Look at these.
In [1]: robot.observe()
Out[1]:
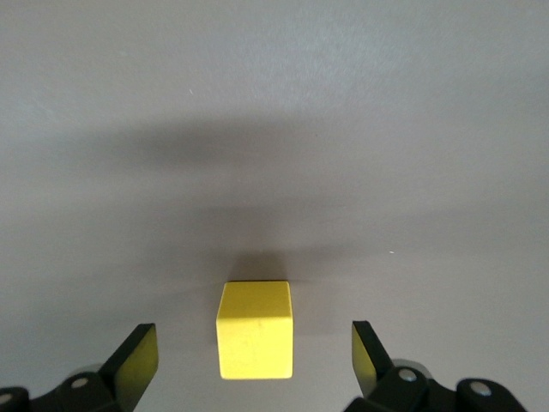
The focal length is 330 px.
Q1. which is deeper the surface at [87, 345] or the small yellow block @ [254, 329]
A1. the surface at [87, 345]

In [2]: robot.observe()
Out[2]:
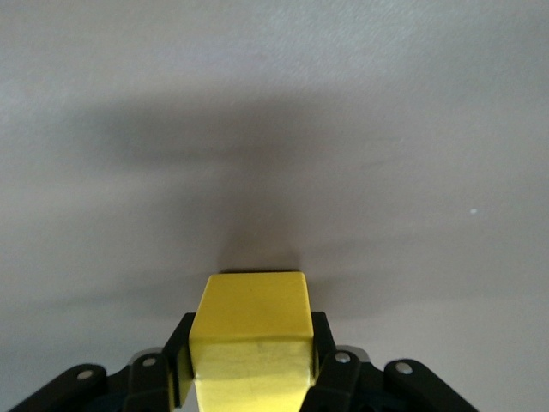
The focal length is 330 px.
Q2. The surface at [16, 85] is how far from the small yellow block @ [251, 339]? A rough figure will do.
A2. 14 cm

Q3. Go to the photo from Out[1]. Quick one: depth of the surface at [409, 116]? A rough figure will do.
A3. 22 cm

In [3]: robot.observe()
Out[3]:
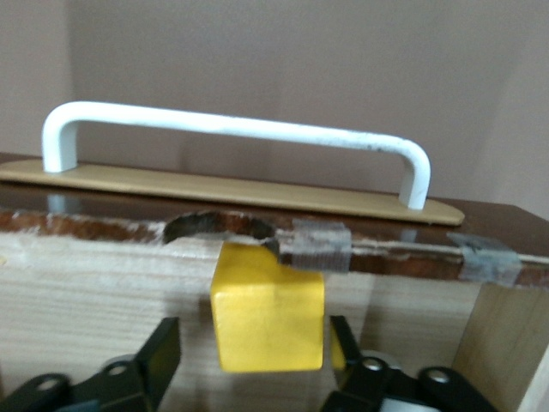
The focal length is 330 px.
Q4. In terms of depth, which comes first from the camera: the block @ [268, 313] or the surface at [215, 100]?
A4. the block @ [268, 313]

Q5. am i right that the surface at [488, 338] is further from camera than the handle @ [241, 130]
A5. yep

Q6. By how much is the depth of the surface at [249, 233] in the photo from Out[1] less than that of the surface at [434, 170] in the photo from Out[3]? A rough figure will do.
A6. 5 cm

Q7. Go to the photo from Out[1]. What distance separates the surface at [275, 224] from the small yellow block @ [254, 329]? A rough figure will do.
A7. 7 cm

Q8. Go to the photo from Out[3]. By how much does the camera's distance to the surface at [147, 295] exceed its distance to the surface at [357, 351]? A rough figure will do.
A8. 7 cm

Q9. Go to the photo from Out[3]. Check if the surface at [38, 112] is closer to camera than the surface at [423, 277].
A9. nope

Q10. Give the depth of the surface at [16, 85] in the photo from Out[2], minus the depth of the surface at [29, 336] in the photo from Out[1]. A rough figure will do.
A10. -13 cm

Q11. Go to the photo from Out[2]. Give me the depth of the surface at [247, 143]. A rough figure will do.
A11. 15 cm

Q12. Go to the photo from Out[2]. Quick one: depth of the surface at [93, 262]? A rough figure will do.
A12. 17 cm

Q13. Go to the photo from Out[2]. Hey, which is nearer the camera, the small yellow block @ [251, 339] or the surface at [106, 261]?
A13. the small yellow block @ [251, 339]

